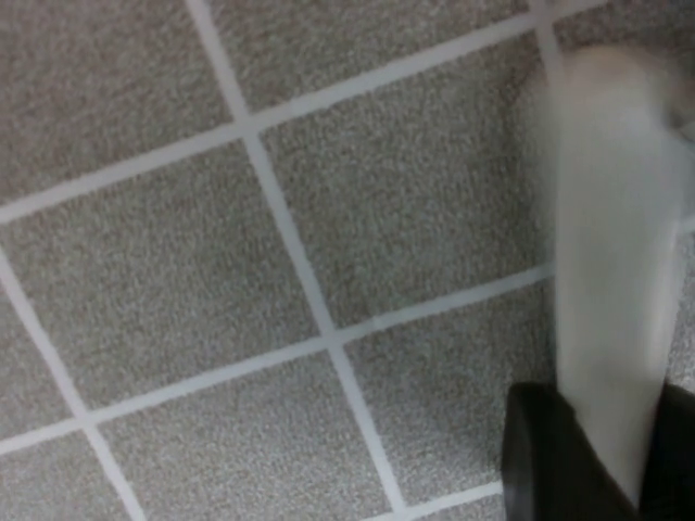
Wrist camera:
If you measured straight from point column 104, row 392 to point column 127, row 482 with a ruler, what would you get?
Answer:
19 millimeters
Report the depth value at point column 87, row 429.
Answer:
121 millimeters
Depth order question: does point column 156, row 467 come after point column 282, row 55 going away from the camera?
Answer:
yes
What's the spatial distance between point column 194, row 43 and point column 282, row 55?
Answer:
14 millimeters
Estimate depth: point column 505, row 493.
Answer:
113 millimeters
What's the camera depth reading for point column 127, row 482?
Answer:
125 millimeters
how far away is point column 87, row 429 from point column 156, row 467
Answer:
14 millimeters
